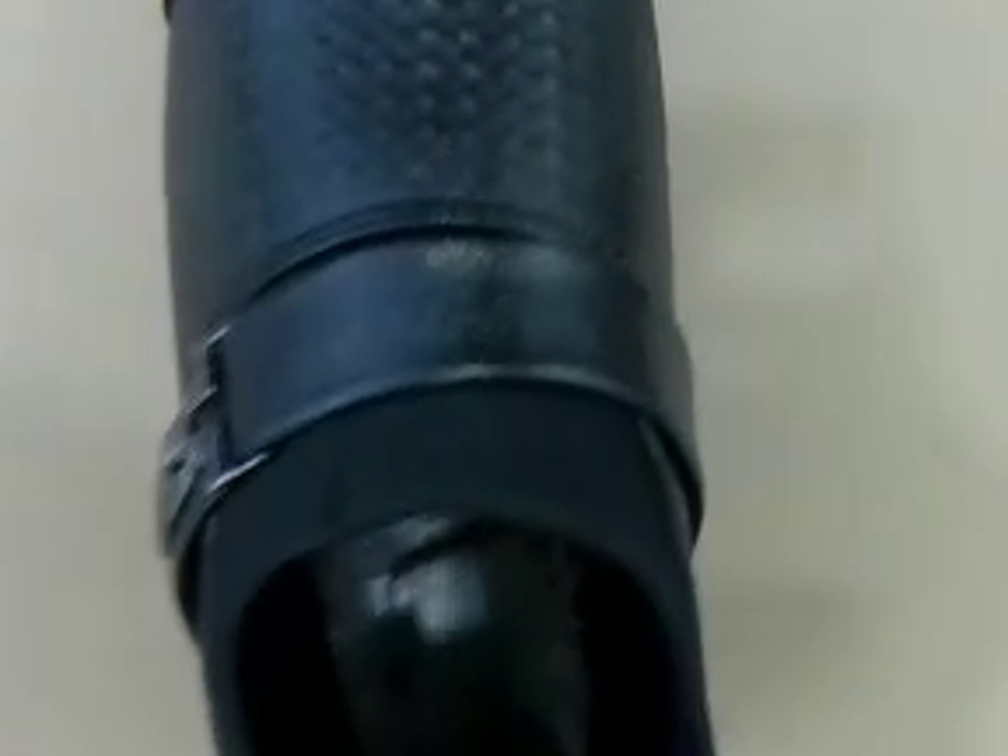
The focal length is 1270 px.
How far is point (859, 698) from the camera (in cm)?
26.4
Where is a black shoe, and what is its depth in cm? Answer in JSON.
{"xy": [428, 470], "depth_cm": 15.5}
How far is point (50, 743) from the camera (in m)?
0.24
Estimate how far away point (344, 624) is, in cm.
16.3
